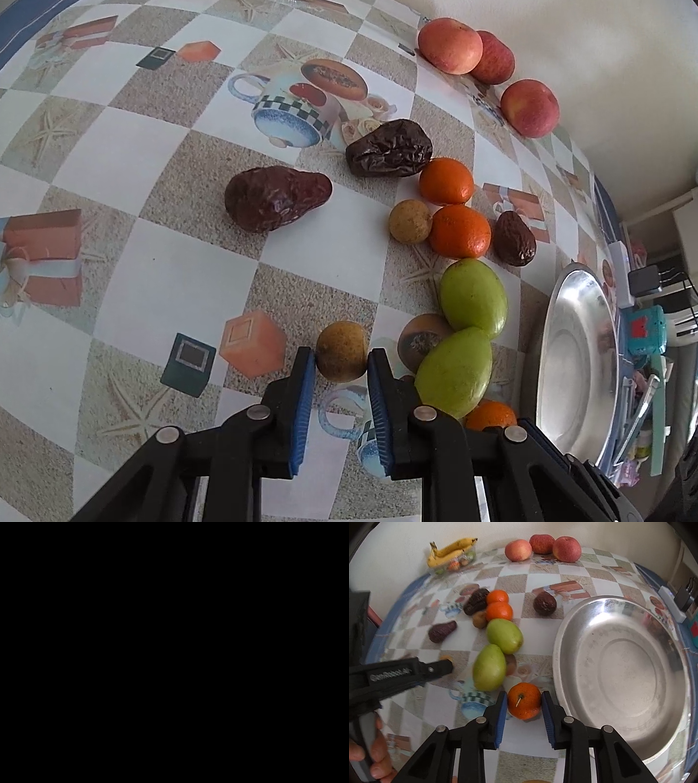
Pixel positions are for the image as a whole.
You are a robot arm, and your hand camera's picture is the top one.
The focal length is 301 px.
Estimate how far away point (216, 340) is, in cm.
12.7
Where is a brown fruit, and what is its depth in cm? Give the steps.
Position in the image: (340, 351)
Endpoints: (341, 320), (341, 383)
Size in pixels = 383 - 320 = 63 px
Actual size ≈ 2.7 cm
Depth = focal length * actual size / size in pixels = 301 * 2.7 / 63 = 12.9 cm
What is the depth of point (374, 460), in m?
0.140
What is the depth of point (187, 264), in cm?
13.0
